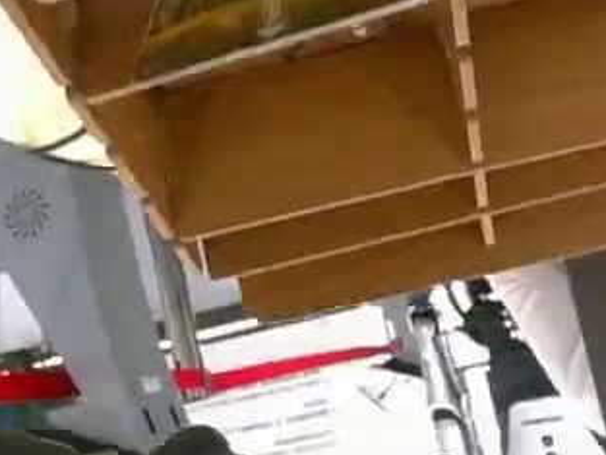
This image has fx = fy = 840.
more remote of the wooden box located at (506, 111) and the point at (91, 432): The point at (91, 432)
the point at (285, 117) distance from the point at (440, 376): 85.6 inches
